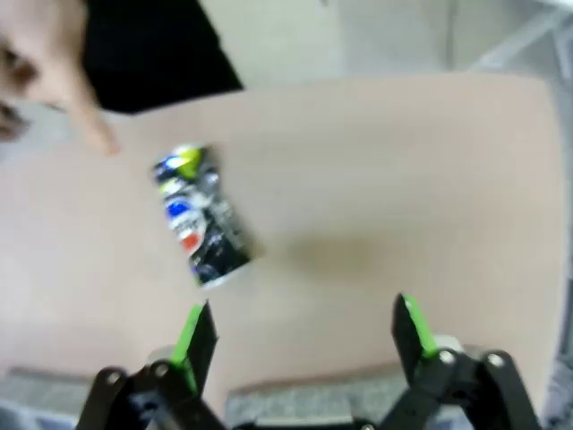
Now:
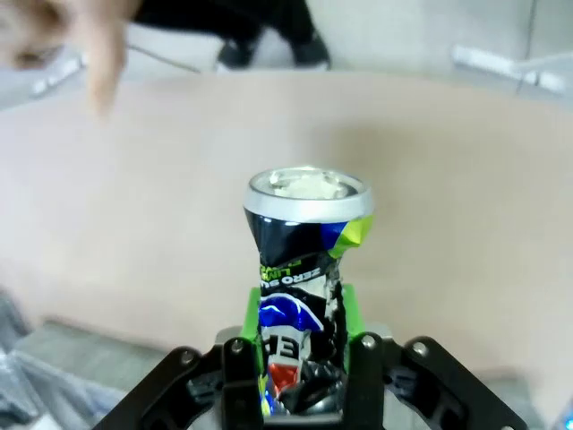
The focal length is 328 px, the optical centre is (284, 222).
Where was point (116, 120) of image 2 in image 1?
[61, 167]
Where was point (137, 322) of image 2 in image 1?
[86, 357]
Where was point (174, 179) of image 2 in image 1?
[105, 210]
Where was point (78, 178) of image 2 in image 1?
[32, 223]
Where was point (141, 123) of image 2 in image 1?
[80, 167]
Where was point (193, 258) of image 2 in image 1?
[126, 281]
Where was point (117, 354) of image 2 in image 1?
[70, 389]
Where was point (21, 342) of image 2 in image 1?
out of view
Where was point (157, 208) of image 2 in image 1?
[94, 239]
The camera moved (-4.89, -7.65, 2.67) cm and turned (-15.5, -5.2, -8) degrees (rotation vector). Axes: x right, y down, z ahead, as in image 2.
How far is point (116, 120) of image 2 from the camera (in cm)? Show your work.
In image 1: (61, 167)
Lens distortion: too large to triangulate
Estimated depth ≈ 25.1 cm
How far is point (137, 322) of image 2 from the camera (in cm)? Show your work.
In image 1: (86, 357)
Lens distortion: too large to triangulate
Estimated depth ≈ 33.0 cm
